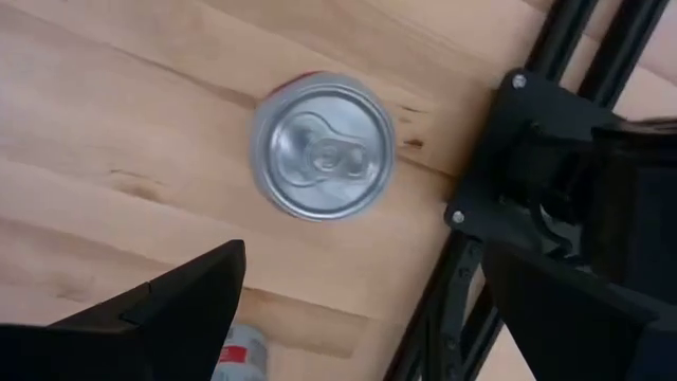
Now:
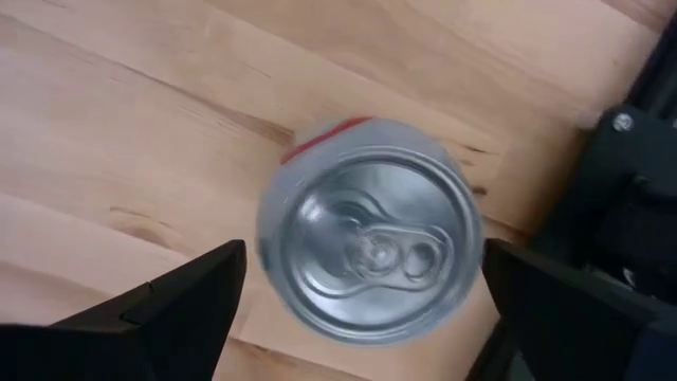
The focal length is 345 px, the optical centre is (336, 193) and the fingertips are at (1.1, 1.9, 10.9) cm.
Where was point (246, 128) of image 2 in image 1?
[224, 98]
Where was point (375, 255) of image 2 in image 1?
[326, 157]
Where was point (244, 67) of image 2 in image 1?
[220, 47]
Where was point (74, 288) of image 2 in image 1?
[77, 242]
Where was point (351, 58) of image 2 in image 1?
[309, 39]
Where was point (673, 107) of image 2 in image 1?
[556, 70]
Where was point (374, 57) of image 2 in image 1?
[328, 38]
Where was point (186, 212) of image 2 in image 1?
[177, 171]
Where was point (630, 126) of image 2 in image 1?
[524, 84]
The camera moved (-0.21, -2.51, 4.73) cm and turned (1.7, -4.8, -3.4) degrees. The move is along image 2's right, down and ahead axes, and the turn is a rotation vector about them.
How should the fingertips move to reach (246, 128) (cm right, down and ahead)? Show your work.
Match in image 1: (224, 98)
Lens distortion: small
With the camera's turn undone = (224, 98) rotated by (-1.7, 4.8, 3.4) degrees = (261, 105)
Disparity in y = 105 − 128 = -23 px
Pixels from centre = 105 − 193 = -88 px
Depth = (focal length × move down − pixels from centre × move ahead) / disparity = (345 × (-2.51) − (-88) × 4.73) / (-23) = (-865.95 − (-416.24)) / (-23) = -449.71 / (-23) = 19.6 cm
Right of the camera = (x − centre x) × depth / focal length = (246 − 336) × 19.6 / 345 = -5.1 cm
Down from the camera = (y − centre y) × depth / focal length = (128 − 193) × 19.6 / 345 = -3.7 cm
From the fingertips = (right, down, depth) − fingertips = (-5.1, -3.7, 19.6) − (1.1, 1.9, 10.9) = (-6.2, -5.6, 8.7) cm
Would closing now pinch that exact spot? no
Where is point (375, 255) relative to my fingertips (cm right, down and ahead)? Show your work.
Match in image 1: (326, 157)
Lens distortion: small
With the camera's turn undone = (326, 157) rotated by (-1.7, 4.8, 3.4) degrees = (357, 168)
Disparity in y = 168 − 255 = -87 px
Pixels from centre = 168 − 193 = -25 px
Depth = (focal length × move down − pixels from centre × move ahead) / disparity = (345 × (-2.51) − (-25) × 4.73) / (-87) = (-865.95 − (-118.25)) / (-87) = -747.7 / (-87) = 8.6 cm
Right of the camera = (x − centre x) × depth / focal length = (375 − 336) × 8.6 / 345 = 1.0 cm
Down from the camera = (y − centre y) × depth / focal length = (255 − 193) × 8.6 / 345 = 1.5 cm
From the fingertips = (right, down, depth) − fingertips = (1.0, 1.5, 8.6) − (1.1, 1.9, 10.9) = (-0.1, -0.4, -2.3) cm
Would closing now pinch that exact spot? maybe
